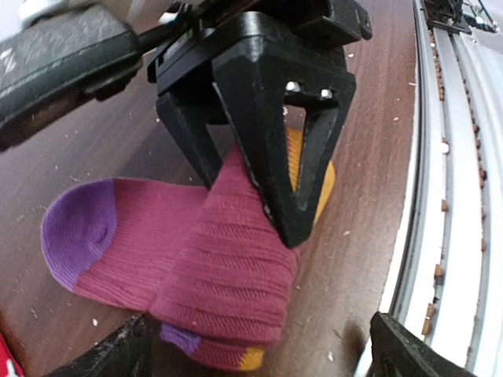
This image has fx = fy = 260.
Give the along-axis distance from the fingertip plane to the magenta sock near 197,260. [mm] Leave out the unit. 9
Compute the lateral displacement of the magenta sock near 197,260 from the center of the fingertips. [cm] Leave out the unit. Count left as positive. 2.3
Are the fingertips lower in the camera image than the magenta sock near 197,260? yes
